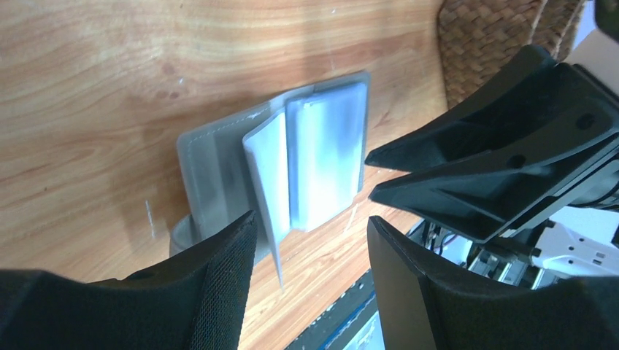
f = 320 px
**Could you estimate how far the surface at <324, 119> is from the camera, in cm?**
20.3cm

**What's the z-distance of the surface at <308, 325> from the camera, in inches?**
13.1in

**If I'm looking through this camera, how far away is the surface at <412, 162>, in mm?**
224mm

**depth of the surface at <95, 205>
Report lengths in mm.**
134mm

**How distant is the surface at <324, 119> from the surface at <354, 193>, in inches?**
3.4in

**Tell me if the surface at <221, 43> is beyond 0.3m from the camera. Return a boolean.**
False

